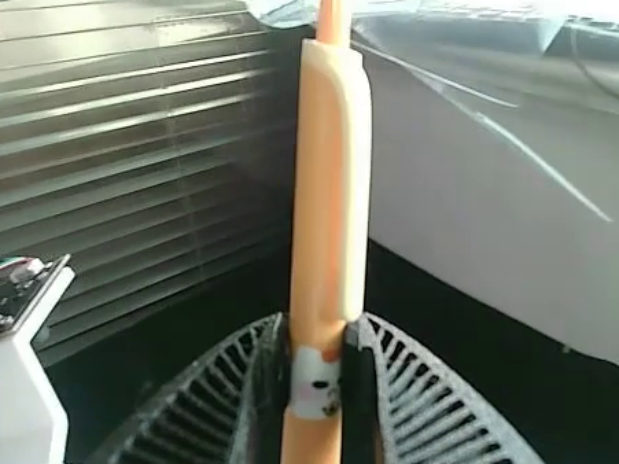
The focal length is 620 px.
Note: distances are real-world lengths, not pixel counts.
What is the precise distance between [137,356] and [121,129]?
0.258m

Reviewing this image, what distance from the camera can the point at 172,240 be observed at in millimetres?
817

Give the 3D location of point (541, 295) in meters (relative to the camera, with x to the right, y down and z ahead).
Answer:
(0.241, 0.066, 0.625)

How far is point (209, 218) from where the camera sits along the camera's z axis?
2.759ft

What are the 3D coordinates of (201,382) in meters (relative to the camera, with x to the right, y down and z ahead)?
(-0.018, 0.026, 0.108)

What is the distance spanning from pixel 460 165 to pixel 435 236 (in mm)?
114

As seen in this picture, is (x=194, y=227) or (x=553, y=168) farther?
(x=194, y=227)

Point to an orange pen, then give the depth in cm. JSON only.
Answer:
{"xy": [327, 177], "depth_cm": 12.7}

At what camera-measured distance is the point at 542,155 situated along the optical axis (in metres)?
0.549

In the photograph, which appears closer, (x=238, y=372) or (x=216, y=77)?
(x=238, y=372)

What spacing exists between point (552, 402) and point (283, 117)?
0.513 m

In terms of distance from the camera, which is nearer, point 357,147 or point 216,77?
point 357,147

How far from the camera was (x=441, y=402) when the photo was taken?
101mm

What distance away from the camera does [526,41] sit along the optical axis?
493mm

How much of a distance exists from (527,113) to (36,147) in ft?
1.647

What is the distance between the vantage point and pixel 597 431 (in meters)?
0.512

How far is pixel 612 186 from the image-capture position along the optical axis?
502mm

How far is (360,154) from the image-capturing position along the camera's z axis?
12.7 centimetres
